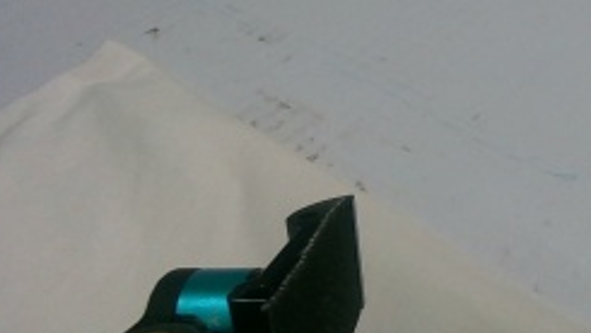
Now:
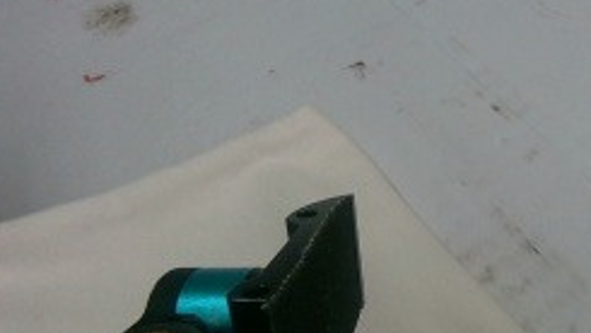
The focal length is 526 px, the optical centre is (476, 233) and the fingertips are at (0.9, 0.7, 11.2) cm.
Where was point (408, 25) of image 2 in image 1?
[193, 2]
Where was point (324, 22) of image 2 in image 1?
[123, 10]
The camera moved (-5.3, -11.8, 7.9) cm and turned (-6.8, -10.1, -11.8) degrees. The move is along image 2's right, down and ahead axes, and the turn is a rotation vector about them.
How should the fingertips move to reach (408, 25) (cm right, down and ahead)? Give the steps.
In image 1: (193, 2)
Lens distortion: small
Corrected for the turn = (193, 2) rotated by (6.8, 10.1, 11.8) degrees = (346, -102)
Parallax in y = -102 - 25 = -127 px
Pixels from centre = -102 - 233 = -335 px
Depth = (focal length * move down - pixels from centre * move ahead) / parallax = (526 * (-11.8) - (-335) * 7.9) / (-127) = (-6206.8 - (-2646.5)) / (-127) = -3560.3 / (-127) = 28.0 cm
Right of the camera = (x - centre x) * depth / focal length = (408 - 476) * 28.0 / 526 = -3.6 cm
Down from the camera = (y - centre y) * depth / focal length = (25 - 233) * 28.0 / 526 = -11.1 cm
From the fingertips = (right, down, depth) - fingertips = (-3.6, -11.1, 28.0) - (0.9, 0.7, 11.2) = (-4.5, -11.8, 16.8) cm
Is that point where the fingertips would close? no
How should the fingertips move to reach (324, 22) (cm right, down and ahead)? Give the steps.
In image 1: (123, 10)
Lens distortion: small
Corrected for the turn = (123, 10) rotated by (6.8, 10.1, 11.8) degrees = (282, -101)
Parallax in y = -101 - 22 = -123 px
Pixels from centre = -101 - 233 = -334 px
Depth = (focal length * move down - pixels from centre * move ahead) / parallax = (526 * (-11.8) - (-334) * 7.9) / (-123) = (-6206.8 - (-2638.6)) / (-123) = -3568.2 / (-123) = 29.0 cm
Right of the camera = (x - centre x) * depth / focal length = (324 - 476) * 29.0 / 526 = -8.4 cm
Down from the camera = (y - centre y) * depth / focal length = (22 - 233) * 29.0 / 526 = -11.6 cm
From the fingertips = (right, down, depth) - fingertips = (-8.4, -11.6, 29.0) - (0.9, 0.7, 11.2) = (-9.3, -12.3, 17.8) cm
Is that point where the fingertips would close? no
